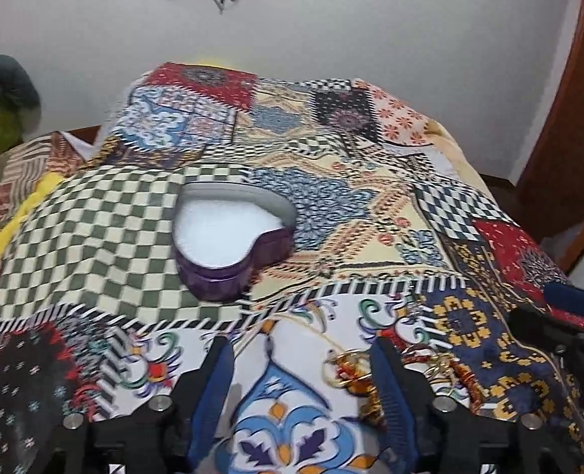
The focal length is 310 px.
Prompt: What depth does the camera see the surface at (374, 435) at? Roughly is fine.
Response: approx. 11 centimeters

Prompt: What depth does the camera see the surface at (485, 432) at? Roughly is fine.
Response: approx. 6 centimeters

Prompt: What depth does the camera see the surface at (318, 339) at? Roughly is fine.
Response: approx. 16 centimeters

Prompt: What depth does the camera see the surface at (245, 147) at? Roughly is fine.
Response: approx. 46 centimeters

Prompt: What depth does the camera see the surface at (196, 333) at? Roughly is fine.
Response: approx. 18 centimeters

